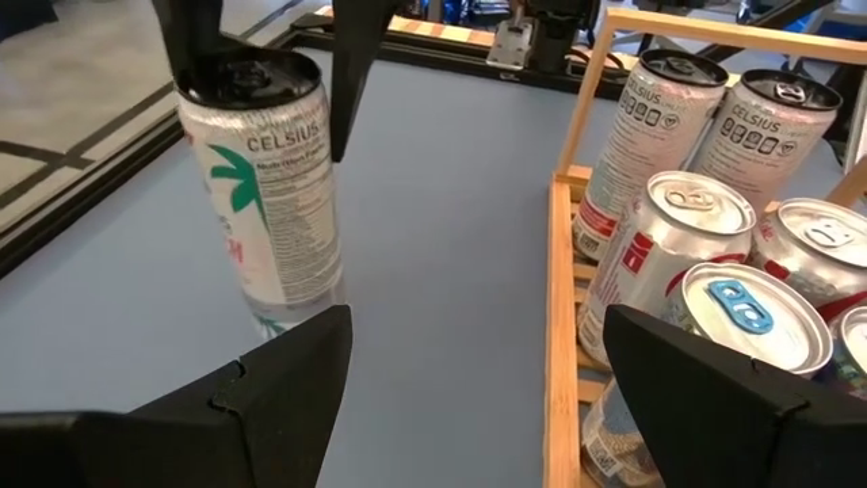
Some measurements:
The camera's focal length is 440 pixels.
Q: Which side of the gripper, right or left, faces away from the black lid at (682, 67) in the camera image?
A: left
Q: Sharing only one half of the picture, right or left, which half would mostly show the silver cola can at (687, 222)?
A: right
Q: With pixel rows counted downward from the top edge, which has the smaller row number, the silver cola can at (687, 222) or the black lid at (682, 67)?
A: the black lid
